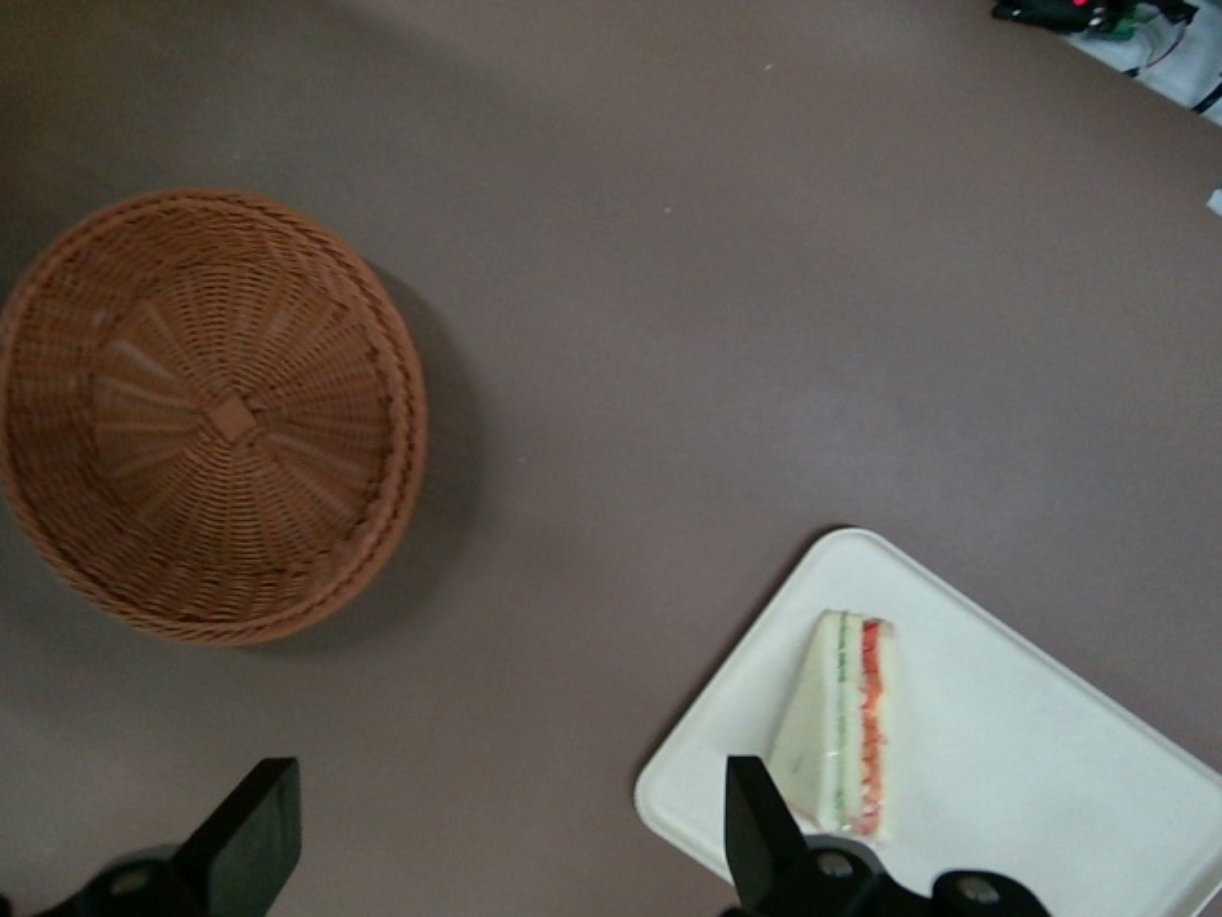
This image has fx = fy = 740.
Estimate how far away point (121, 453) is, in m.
0.515
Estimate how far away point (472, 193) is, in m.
0.500
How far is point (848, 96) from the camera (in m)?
0.483
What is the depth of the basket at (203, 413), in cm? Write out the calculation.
Physical size ≈ 28.9 cm
Edges: (213, 191), (213, 644)
Size in the image = 644 - 191 = 453 px
Distance from the camera = focal length · physical size / size in the image = 740 · 28.9 / 453 = 47.2 cm
